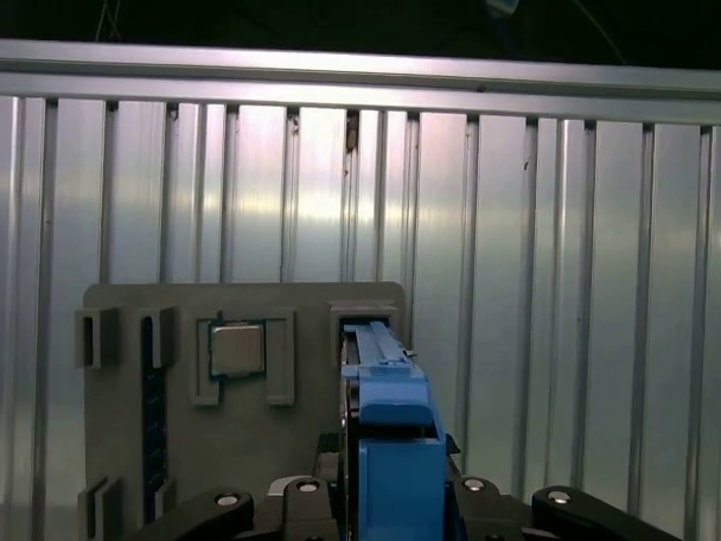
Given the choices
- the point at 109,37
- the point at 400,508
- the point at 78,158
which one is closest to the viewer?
the point at 400,508

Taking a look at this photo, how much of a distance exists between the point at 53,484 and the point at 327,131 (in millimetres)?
298

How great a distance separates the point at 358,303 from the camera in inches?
11.52

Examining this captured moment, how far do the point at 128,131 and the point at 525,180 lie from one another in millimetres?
269

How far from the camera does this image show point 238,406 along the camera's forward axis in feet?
0.99

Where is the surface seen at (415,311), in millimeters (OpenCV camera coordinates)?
(37, 27, 315)

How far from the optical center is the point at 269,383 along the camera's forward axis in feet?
0.97

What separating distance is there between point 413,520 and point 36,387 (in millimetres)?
300

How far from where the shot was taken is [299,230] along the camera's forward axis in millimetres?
312

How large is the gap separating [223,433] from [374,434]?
215mm

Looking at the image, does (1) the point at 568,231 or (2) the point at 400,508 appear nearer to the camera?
(2) the point at 400,508

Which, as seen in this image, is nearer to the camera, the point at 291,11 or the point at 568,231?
the point at 568,231

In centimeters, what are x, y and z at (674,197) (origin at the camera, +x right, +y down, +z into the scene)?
(21.4, -5.0, 32.1)

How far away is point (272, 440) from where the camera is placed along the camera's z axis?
0.992 feet

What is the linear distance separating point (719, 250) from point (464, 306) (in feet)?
0.59

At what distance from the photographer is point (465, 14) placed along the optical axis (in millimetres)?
1141

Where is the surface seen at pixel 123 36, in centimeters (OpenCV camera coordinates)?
(-57.1, -56.6, 111.6)

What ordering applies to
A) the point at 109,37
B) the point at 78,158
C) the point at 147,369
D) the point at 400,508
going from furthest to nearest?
the point at 109,37, the point at 78,158, the point at 147,369, the point at 400,508

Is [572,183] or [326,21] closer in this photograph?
[572,183]

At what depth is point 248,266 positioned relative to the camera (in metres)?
0.31

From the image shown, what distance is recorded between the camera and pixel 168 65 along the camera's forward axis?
308 mm

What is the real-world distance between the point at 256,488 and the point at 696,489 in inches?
11.74

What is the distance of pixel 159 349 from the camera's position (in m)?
0.28
